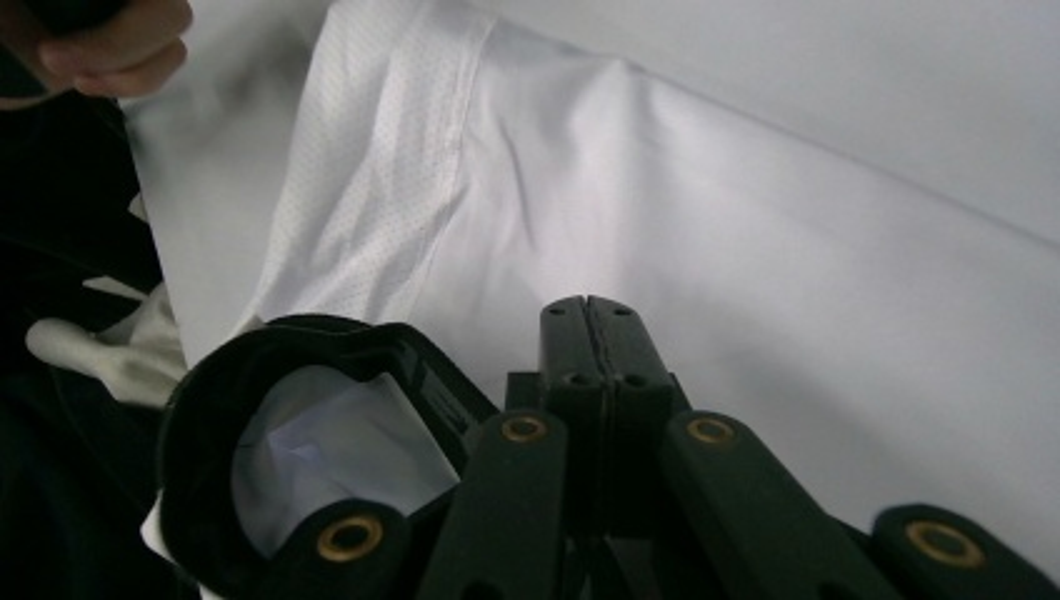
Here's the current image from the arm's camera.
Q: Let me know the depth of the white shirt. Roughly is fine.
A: The distance between the lens and the white shirt is 155 millimetres.
